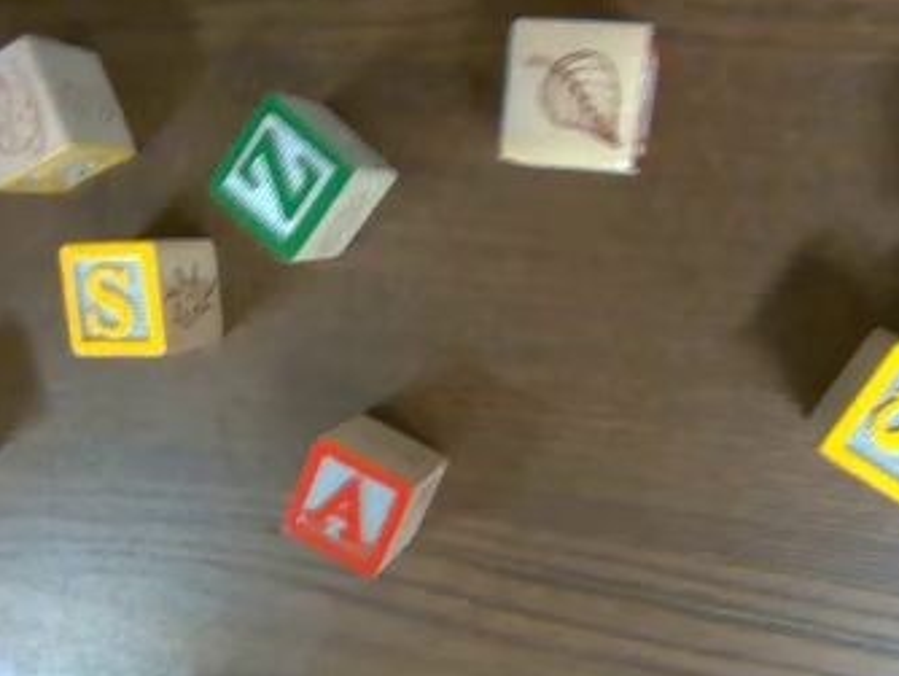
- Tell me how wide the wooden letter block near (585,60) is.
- 33 millimetres.
